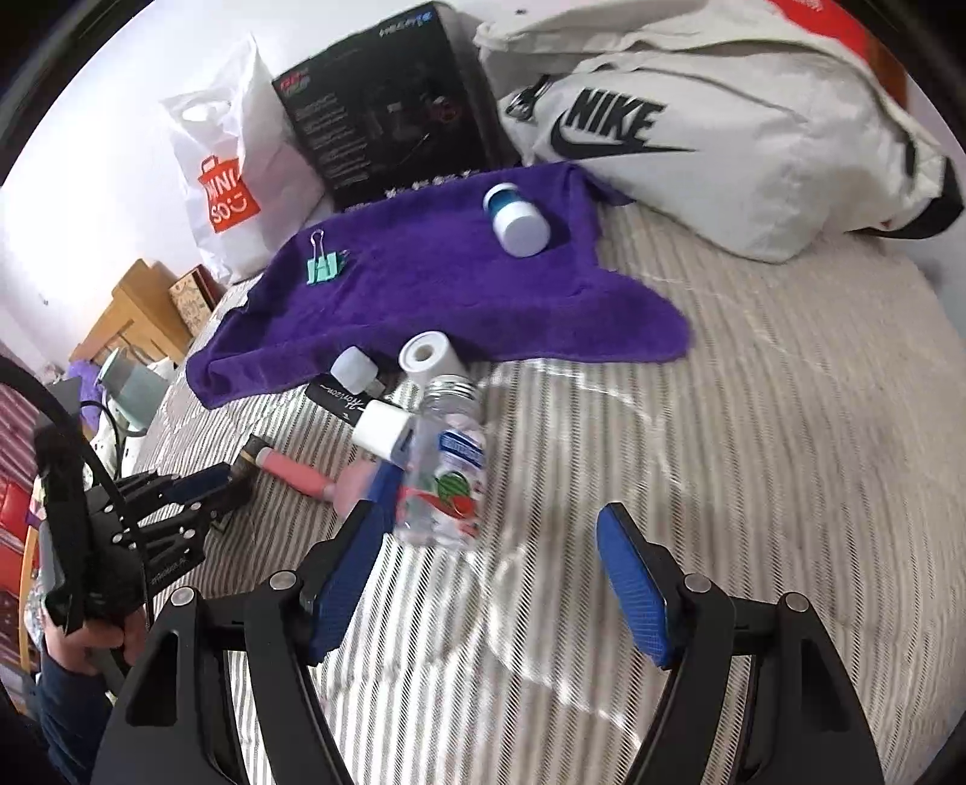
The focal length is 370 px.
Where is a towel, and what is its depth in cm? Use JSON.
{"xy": [427, 262], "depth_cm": 29.3}
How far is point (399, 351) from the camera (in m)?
0.22
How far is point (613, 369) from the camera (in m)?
0.19
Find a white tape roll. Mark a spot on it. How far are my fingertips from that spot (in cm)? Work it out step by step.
Where the fingertips would meet: at (493, 513), depth ≈ 12.9 cm
White tape roll: at (427, 355), depth ≈ 20.3 cm
Forward = object depth - fingertip depth = 20.3 - 12.9 = 7.4 cm
Right of the fingertips ≈ -3.6 cm
Down from the fingertips ≈ -6.7 cm
Total distance = √(forward² + right² + down²) = √(7.4² + (-3.6)² + (-6.7)²) = 10.6 cm
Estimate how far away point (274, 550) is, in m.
0.19
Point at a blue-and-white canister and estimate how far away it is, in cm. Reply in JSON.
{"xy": [521, 230], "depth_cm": 24.1}
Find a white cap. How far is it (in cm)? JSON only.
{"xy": [354, 369], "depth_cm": 20.9}
